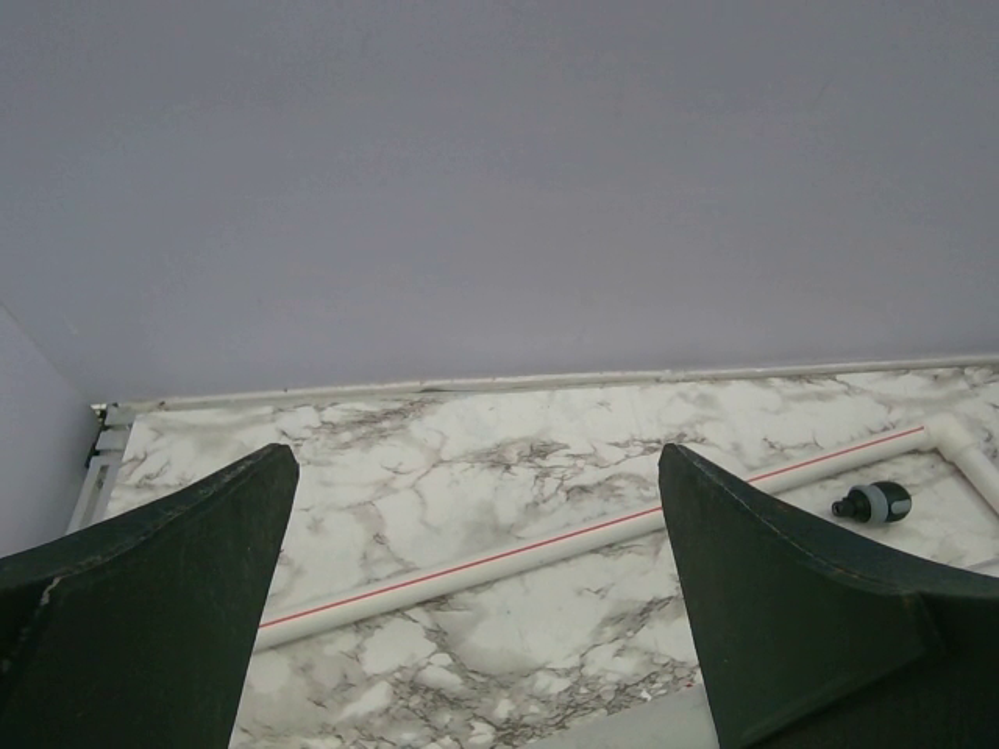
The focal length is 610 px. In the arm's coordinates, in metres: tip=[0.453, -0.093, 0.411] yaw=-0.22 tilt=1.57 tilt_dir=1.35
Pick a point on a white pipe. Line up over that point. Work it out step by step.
White pipe: pixel (411, 589)
Where the gripper would land: (464, 745)
Offset right in the image ~ -0.050 m
Offset up in the image ~ 0.112 m
Image right, in the arm's axes = (cos(yaw), sin(yaw)) = (cos(-0.22), sin(-0.22)) = (0.976, -0.218)
Image up, in the arm's axes = (-sin(yaw), cos(yaw)) = (0.218, 0.976)
Move = offset right * image right + offset up * image up = -0.050 * (0.976, -0.218) + 0.112 * (0.218, 0.976) = (-0.024, 0.120) m
Target = tip + move = (0.453, -0.093) + (-0.024, 0.120) = (0.429, 0.027) m
Length of the move = sqrt((-0.024)**2 + 0.120**2) = 0.122 m
Lined up already (within 0.02 m)? 0.122 >= 0.02, so no
